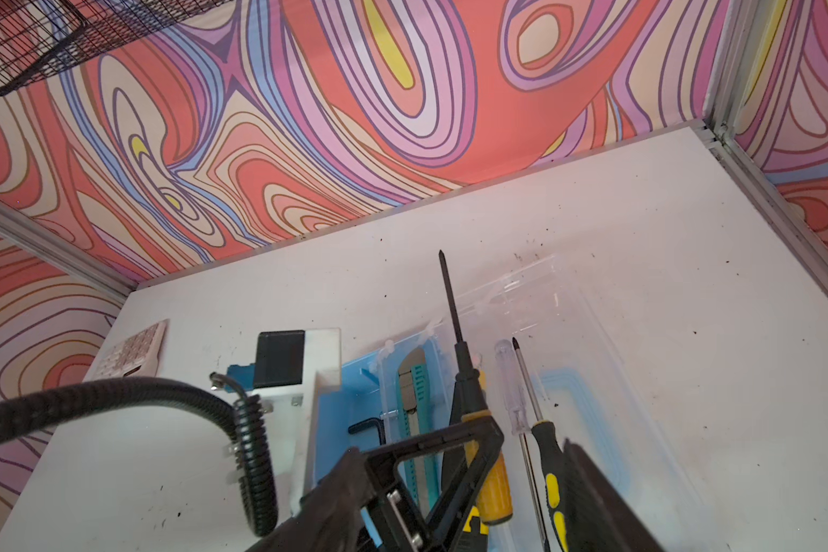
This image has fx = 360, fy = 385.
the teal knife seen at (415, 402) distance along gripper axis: 194 mm
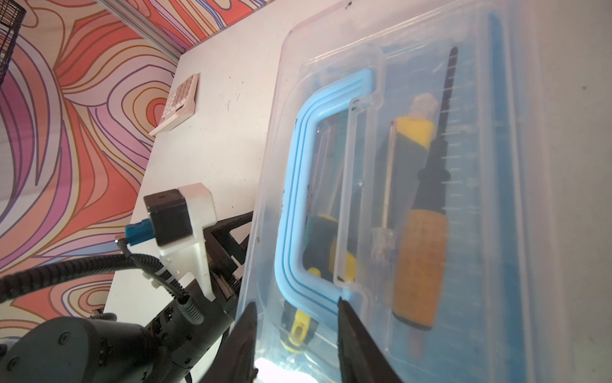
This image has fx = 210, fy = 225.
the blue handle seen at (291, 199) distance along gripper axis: 50 mm
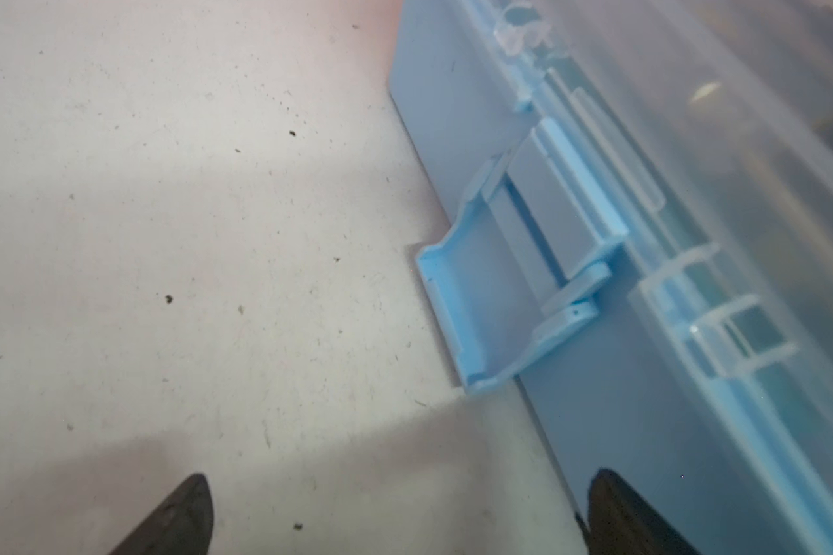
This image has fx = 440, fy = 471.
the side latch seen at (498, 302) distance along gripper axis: 50 mm
